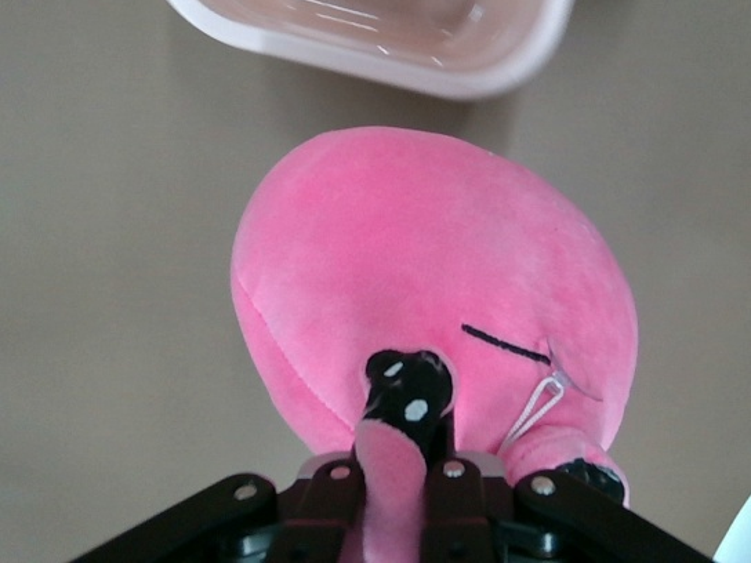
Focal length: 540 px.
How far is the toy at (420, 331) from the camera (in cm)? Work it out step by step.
True size ≈ 12.8 cm
Opposite edges: (263, 378), (620, 273)
Size in the image = sqrt((620 - 263)^2 + (378 - 273)^2) = 372 px
Distance = focal length * true size / size in the image = 540 * 12.8 / 372 = 18.6 cm
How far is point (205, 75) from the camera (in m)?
0.430
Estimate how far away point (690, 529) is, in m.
0.654
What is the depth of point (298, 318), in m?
0.171
